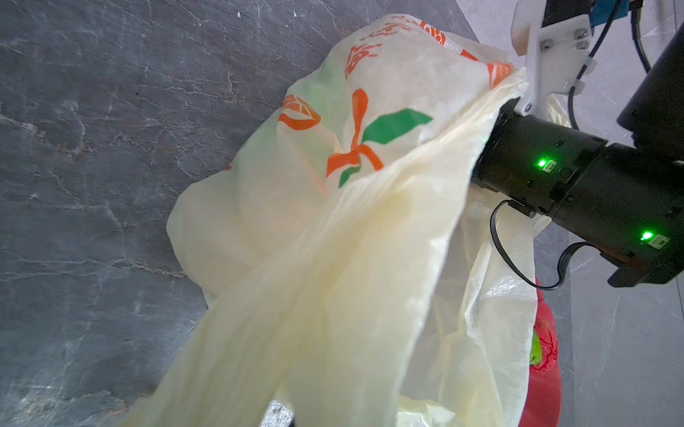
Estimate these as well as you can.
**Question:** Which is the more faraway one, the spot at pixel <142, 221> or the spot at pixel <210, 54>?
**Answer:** The spot at pixel <210, 54>

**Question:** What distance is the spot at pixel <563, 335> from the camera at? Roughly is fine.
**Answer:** 58 cm

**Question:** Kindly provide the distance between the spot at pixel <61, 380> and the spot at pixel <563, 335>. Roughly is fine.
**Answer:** 84 cm

